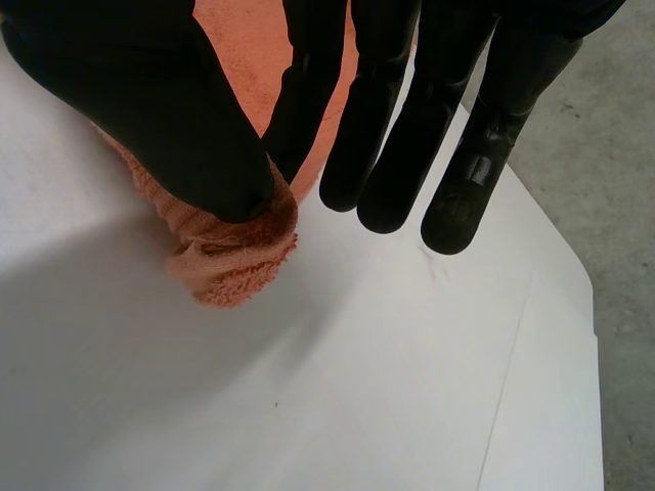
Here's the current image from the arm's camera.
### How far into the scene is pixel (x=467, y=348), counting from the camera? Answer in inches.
Roughly 11.6 in.

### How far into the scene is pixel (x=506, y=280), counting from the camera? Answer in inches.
Roughly 15.5 in.

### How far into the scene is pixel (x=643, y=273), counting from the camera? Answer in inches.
Roughly 23.3 in.

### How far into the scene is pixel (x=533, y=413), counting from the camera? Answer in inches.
Roughly 12.1 in.

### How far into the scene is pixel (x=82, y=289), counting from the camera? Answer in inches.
Roughly 5.9 in.

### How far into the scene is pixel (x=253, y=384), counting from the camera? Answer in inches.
Roughly 7.0 in.

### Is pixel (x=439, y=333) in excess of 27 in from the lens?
No.

